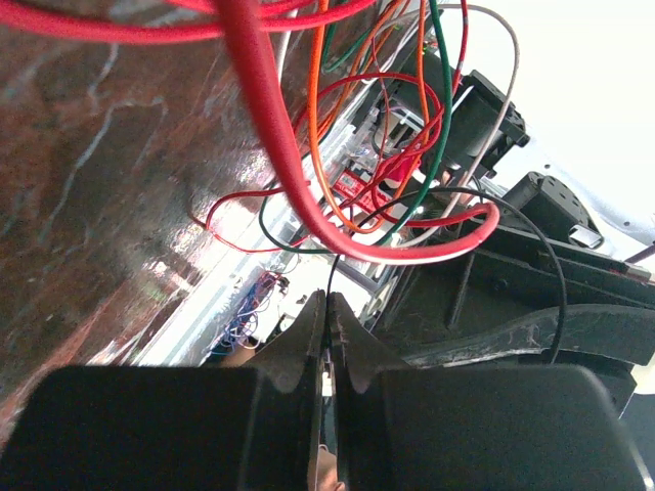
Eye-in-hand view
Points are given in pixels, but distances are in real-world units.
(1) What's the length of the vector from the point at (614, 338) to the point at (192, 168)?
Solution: 16.4 cm
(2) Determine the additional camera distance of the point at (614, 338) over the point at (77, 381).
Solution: 12.0 cm
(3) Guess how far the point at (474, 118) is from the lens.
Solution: 40.8 cm
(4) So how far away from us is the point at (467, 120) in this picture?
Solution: 41.1 cm
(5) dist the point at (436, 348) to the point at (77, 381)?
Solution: 11.8 cm
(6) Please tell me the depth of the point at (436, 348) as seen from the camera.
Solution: 13.4 cm
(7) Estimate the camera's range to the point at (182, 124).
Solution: 7.6 cm
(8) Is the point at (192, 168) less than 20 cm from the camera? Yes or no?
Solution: yes
